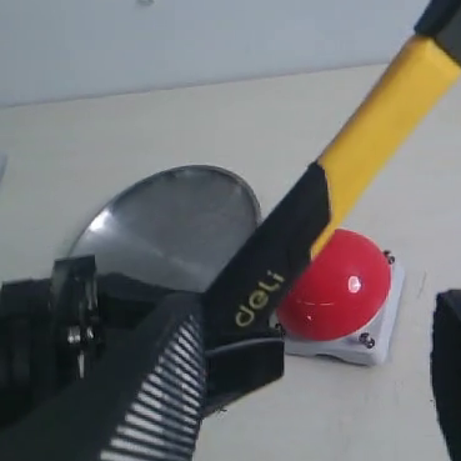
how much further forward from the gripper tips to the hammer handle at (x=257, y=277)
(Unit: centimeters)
12.5 cm

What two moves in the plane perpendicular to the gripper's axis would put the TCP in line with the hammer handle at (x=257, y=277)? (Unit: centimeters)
2.3 cm left / 6.1 cm down

